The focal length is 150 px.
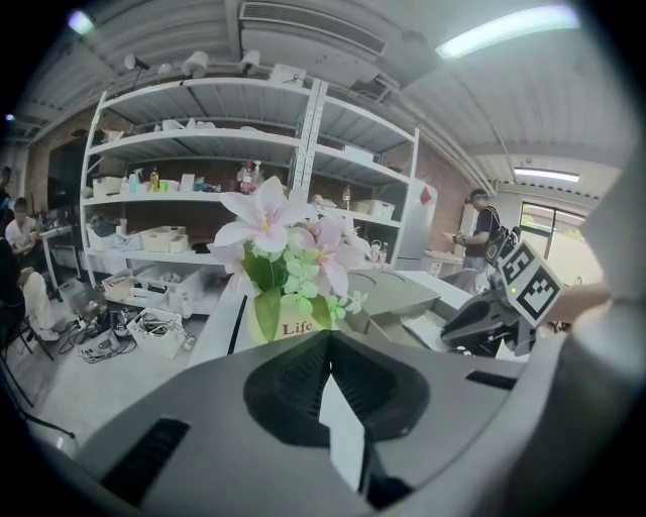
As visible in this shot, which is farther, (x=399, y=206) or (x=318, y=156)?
(x=399, y=206)

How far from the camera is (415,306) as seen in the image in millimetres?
267

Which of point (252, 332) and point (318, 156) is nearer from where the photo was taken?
point (252, 332)

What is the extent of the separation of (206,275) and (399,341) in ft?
4.65

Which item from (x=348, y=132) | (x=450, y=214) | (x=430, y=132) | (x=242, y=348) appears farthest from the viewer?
(x=450, y=214)

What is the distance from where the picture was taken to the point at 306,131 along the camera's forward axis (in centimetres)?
83.9

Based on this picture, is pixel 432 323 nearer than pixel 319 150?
Yes

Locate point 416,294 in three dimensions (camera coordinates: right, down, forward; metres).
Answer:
(0.201, 0.079, 0.302)

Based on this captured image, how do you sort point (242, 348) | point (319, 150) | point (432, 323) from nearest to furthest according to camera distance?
point (242, 348)
point (432, 323)
point (319, 150)

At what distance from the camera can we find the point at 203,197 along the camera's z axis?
0.77m

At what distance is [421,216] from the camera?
1.45m

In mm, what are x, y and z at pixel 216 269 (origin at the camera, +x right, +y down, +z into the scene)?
(-1003, 100, 1237)

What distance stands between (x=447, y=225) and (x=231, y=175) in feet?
12.05

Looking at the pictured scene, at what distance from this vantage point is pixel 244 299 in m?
0.28

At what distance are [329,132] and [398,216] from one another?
3.712 feet

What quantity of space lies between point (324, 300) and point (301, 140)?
109.0cm

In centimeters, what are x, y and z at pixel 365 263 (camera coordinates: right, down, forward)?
(37.3, 4.3, 136.9)

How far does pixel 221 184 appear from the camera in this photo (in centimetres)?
87.8

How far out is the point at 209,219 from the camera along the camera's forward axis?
1.30 meters

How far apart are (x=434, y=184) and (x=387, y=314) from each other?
3.00 meters

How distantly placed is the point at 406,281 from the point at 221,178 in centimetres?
173.4

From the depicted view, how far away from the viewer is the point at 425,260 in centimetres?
188.4

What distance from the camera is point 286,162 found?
1286 mm
